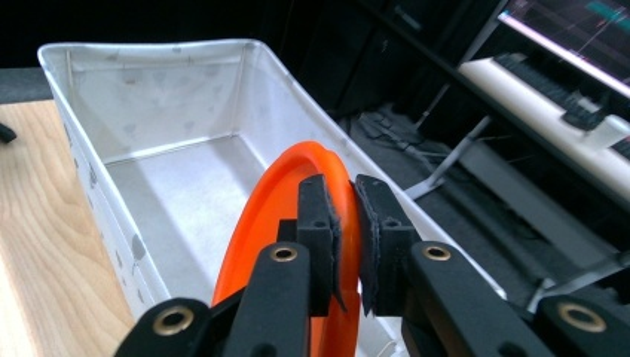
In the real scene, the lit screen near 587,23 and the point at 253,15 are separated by 1.37 m, point to point.
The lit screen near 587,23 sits 1.27 m from the camera.
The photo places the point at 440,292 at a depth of 0.06 m.
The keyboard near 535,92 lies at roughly 1.17 m from the camera.
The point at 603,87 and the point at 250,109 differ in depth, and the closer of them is the point at 250,109.
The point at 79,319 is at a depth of 0.35 m.
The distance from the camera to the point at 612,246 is 1.38 m.
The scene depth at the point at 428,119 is 2.13 m.
